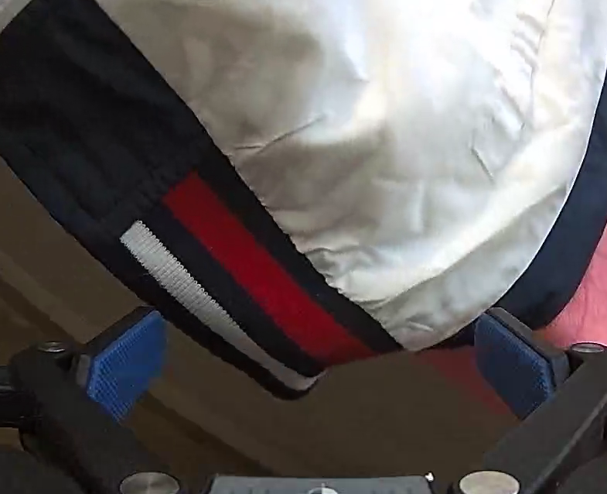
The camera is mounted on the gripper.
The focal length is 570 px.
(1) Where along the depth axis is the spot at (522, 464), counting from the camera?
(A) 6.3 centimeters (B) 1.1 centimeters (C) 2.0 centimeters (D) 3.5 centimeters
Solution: A
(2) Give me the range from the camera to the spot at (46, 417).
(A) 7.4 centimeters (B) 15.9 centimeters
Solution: A
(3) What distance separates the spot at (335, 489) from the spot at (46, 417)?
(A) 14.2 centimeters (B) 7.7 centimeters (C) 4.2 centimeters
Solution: C
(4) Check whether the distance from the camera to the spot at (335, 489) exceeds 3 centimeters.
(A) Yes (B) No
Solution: A
